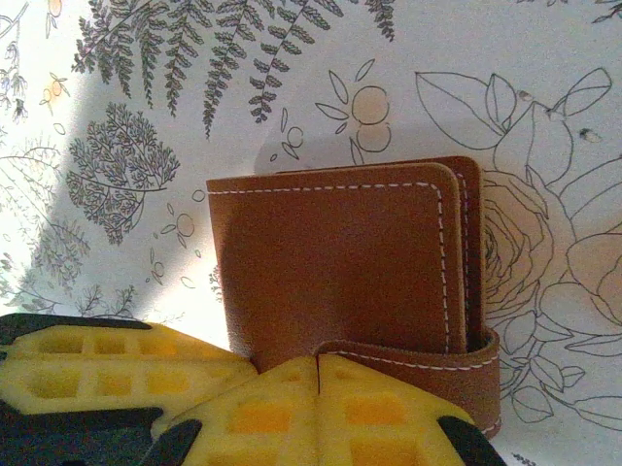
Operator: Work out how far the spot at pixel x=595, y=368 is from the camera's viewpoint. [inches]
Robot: 3.3 inches
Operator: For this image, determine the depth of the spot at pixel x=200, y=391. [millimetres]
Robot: 95 millimetres
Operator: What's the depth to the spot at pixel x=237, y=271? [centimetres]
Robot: 11.2 centimetres
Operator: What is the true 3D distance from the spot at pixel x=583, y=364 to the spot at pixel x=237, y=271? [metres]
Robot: 0.090 metres
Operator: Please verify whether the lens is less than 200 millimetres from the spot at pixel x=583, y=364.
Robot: yes
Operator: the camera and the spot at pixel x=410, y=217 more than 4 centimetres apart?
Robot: yes
